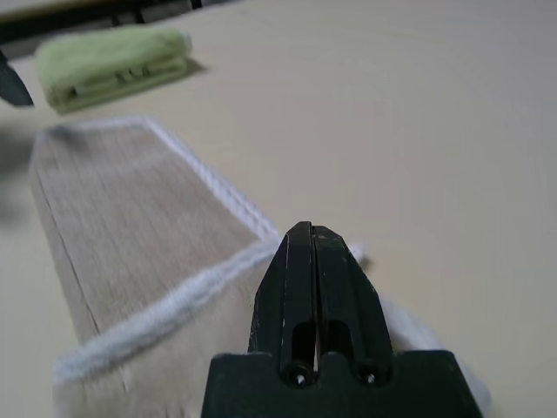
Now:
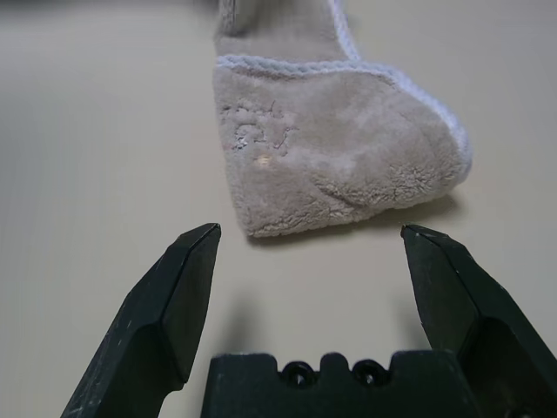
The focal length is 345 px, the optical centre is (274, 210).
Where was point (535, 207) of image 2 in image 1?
[432, 282]
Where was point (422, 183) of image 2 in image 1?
hidden
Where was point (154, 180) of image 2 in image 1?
out of view
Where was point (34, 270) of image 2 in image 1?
out of view
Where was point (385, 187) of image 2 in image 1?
hidden
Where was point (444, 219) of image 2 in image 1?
hidden
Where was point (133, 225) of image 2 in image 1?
out of view
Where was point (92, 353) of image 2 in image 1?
out of view
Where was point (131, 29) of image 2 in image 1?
out of view
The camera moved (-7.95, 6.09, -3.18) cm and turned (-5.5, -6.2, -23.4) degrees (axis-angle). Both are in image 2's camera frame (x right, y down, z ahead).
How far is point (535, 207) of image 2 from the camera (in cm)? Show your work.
Match in image 1: (432, 282)
Lens distortion: small
Corrected for the turn = (432, 282) rotated by (5.5, 6.2, 23.4) degrees = (437, 317)
Shift in y = 317 − 207 = 110 px
Pixels from centre = 317 − 210 = 107 px
Depth = (focal length × move down − pixels from centre × move ahead) ÷ shift = (345 × 6.09 − 107 × (-3.18)) ÷ 110 = (2101.05 − (-340.26)) ÷ 110 = 2441.31 ÷ 110 = 22.2 cm
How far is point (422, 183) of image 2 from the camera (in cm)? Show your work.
Match in image 1: hidden, so can't triangulate
Depth ≈ 18.7 cm
